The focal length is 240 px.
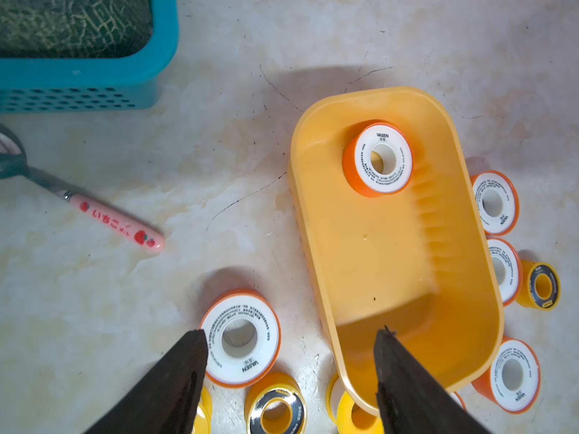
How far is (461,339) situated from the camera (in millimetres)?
237

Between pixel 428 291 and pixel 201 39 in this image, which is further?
pixel 428 291

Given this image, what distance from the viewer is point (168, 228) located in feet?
0.713

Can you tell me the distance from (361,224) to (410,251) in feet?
0.210

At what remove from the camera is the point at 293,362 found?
23.8 centimetres

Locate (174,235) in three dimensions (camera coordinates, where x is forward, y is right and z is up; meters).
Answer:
(0.218, -0.104, -0.016)

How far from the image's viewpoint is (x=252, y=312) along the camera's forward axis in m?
0.210

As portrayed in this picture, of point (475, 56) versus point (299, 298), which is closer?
point (299, 298)

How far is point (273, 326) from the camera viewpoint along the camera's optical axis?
8.39 inches

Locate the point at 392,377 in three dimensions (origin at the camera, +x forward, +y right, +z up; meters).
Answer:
(0.082, 0.034, -0.049)

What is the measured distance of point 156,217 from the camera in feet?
0.707

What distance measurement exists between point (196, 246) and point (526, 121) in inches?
17.56

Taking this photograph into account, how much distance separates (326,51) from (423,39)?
13.5 cm

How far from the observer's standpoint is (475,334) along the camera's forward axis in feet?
0.759

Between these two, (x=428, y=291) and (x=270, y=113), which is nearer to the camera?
(x=270, y=113)

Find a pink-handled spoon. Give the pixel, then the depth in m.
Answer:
(47,184), 0.192 m

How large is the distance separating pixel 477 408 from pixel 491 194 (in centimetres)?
23.0

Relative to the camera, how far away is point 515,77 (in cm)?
33.4
